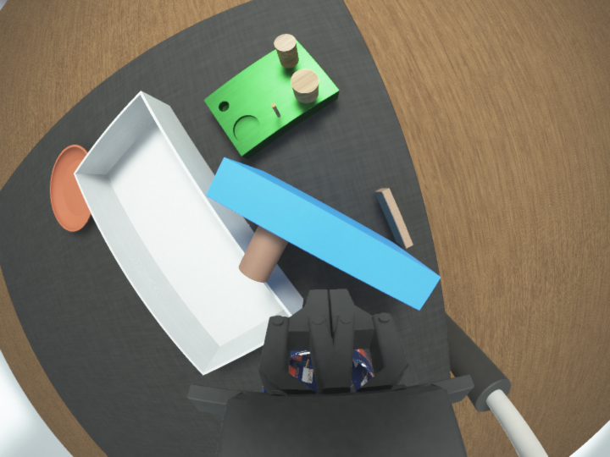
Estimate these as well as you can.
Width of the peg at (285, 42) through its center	1.0 inches
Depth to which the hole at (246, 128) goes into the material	0.3 inches
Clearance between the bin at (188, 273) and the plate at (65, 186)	0.3 inches
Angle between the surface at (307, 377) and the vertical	7°
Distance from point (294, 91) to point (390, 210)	6.9 inches
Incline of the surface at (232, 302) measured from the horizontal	0°
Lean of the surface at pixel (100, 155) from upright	0°
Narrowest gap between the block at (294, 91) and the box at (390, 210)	5.1 inches
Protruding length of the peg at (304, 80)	1.3 inches
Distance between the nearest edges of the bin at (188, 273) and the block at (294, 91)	2.0 inches
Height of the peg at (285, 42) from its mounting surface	1.8 inches
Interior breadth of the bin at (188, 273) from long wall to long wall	6.3 inches
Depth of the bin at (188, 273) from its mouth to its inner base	2.9 inches
